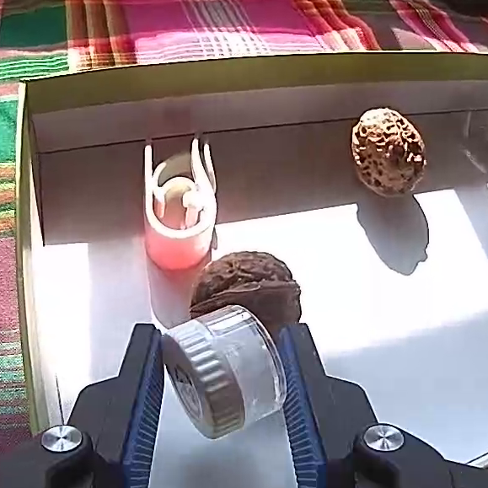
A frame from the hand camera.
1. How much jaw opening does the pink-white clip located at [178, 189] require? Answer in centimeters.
2.2 centimeters
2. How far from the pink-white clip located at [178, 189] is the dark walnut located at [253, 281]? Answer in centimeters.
4.1 centimeters
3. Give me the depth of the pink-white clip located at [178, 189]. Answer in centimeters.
16.0 centimeters
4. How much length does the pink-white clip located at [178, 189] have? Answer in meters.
0.038 meters
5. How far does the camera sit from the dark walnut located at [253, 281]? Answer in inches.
5.3 inches
